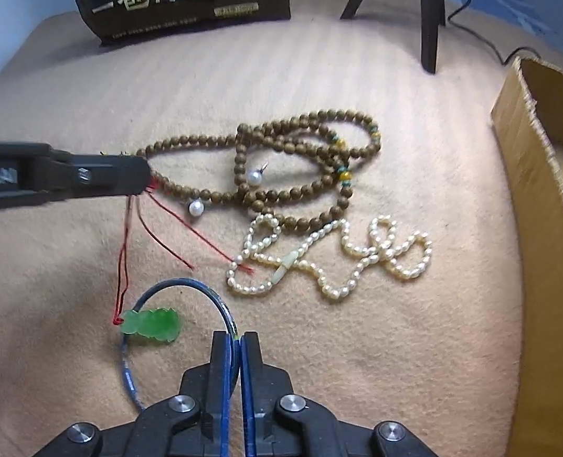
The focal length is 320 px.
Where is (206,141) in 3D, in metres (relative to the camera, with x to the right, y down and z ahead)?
(-0.048, -0.059, 0.207)

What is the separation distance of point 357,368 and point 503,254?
0.11 meters

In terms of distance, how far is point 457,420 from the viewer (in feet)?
0.39

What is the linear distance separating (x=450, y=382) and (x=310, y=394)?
0.07 m

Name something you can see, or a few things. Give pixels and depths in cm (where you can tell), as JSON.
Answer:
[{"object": "blue bangle", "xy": [206, 291]}, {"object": "red cord", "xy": [173, 214]}, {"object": "blanket", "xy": [384, 337], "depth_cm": 14.1}]

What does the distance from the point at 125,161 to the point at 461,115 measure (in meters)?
0.23

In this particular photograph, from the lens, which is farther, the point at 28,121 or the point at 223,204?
the point at 28,121

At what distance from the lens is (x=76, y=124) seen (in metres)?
0.24

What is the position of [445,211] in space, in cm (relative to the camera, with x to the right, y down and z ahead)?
(9.6, -1.1, 17.1)

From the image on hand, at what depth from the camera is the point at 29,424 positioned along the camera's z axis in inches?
4.68

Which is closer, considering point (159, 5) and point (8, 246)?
point (8, 246)

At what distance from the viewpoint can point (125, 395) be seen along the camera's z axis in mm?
131

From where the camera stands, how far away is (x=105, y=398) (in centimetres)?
13.0

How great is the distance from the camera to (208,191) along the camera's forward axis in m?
0.18

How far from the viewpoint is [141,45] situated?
302 mm

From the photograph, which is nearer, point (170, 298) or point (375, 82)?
point (170, 298)

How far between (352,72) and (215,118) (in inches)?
4.71

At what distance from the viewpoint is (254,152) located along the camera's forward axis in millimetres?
201
